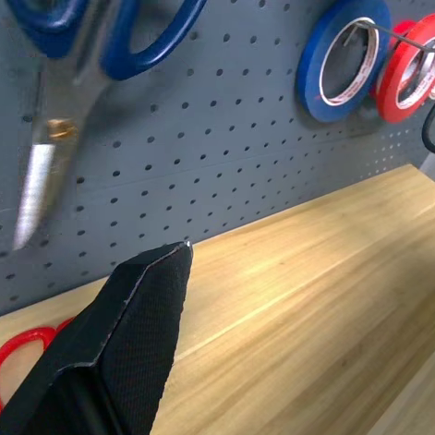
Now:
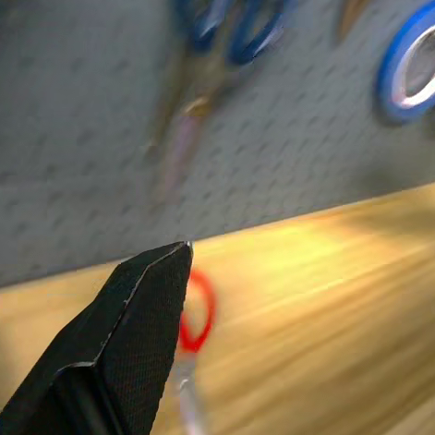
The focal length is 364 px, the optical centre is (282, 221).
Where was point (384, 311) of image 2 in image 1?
[327, 328]
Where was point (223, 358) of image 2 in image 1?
hidden
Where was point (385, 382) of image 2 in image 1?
[335, 408]
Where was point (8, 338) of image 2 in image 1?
out of view
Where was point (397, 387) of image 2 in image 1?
[347, 411]
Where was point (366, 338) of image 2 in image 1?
[310, 362]
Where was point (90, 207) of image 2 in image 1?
out of view
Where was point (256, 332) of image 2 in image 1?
[187, 377]
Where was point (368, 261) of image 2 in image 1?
[305, 275]
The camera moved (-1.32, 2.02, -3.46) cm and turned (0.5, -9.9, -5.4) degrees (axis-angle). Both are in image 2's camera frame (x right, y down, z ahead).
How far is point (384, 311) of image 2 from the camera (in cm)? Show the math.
Same point in image 1: (327, 328)
Lens distortion: small
Without the rotation = (327, 328) rotated by (-0.5, 9.9, 5.4) degrees = (382, 342)
Shift in y = 342 - 311 = 31 px
Pixels from centre = 342 - 221 = 121 px
Depth = (focal length * move down - pixels from centre * move ahead) / shift = (364 * 2.02 - 121 * (-3.46)) / 31 = (735.28 - (-418.66)) / 31 = 1153.94 / 31 = 37.2 cm
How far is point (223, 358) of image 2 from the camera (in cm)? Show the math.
Same point in image 1: hidden, so can't triangulate
Depth ≈ 30.1 cm
